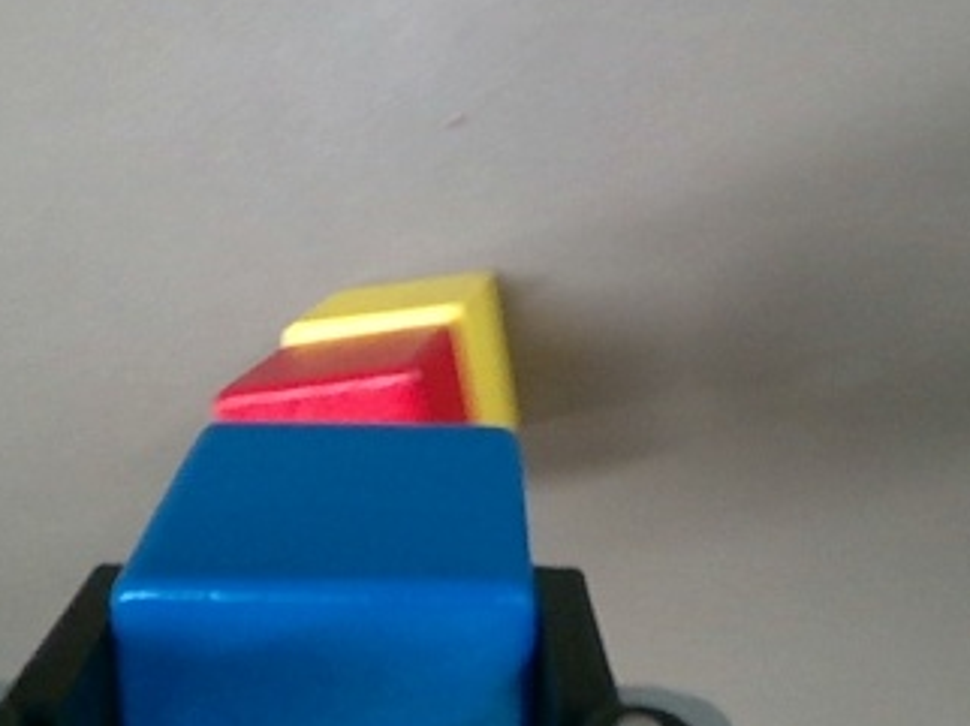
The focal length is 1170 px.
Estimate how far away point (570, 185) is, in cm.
34.3
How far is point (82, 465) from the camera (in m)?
0.391
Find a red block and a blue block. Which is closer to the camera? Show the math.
Red block: at (396, 378), depth: about 25.1 cm
Blue block: at (323, 603), depth: about 13.7 cm
Compare the depths: 13.7 < 25.1
Closer: blue block
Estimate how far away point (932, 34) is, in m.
0.316
